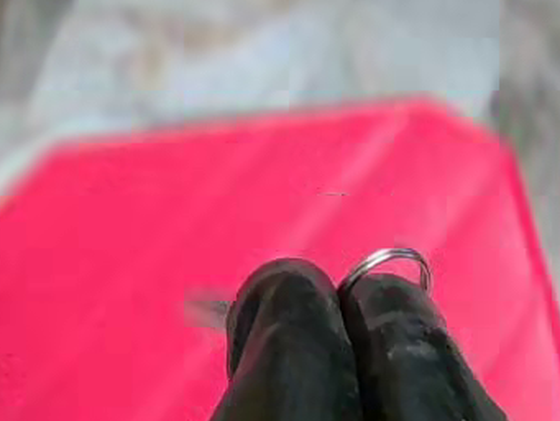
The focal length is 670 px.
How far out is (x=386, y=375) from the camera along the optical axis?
6.5cm

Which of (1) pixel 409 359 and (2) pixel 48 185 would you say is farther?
(2) pixel 48 185

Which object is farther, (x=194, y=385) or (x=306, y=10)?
(x=306, y=10)

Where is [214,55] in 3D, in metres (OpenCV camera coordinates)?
(-0.087, -0.200, 0.873)

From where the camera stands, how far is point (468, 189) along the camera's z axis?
0.311 meters

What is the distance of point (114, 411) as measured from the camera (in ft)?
0.912

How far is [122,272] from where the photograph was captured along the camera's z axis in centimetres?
30.6

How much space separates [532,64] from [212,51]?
1.352 ft

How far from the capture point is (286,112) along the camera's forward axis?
834mm

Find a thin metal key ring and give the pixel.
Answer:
(385, 257)

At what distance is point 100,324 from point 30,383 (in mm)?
40

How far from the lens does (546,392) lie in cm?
26.9

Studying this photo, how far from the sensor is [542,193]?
0.776m

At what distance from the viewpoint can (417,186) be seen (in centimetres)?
31.5

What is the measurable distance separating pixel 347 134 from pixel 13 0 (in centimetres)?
74.9

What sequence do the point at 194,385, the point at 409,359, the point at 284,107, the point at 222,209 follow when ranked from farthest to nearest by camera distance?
the point at 284,107, the point at 222,209, the point at 194,385, the point at 409,359

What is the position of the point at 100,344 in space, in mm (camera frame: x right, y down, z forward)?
(-81, 60, 291)

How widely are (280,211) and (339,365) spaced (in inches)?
9.87
